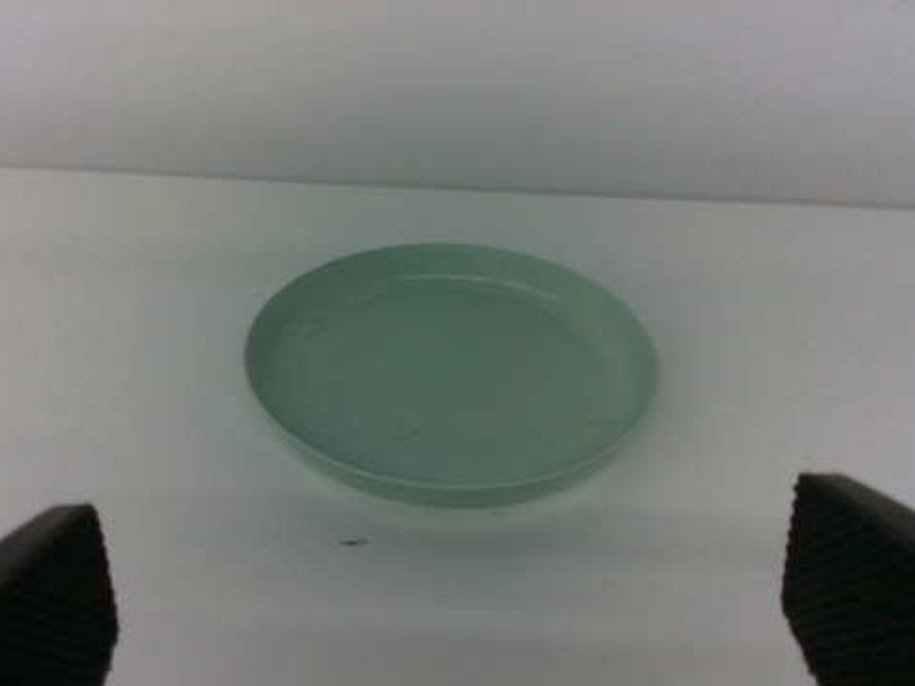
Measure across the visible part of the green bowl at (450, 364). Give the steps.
Actual size: about 19.0 cm
Opposite edges: (248, 375), (656, 375)
Size in pixels = 656 - 248 = 408 px
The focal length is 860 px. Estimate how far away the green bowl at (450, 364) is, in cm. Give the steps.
Distance = focal length * actual size / size in pixels = 860 * 19.0 / 408 = 40.0 cm
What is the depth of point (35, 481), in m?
0.342
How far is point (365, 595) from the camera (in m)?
0.308
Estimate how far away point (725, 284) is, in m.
0.495
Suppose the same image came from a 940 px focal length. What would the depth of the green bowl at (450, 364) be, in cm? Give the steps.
Distance = focal length * actual size / size in pixels = 940 * 19.0 / 408 = 43.8 cm
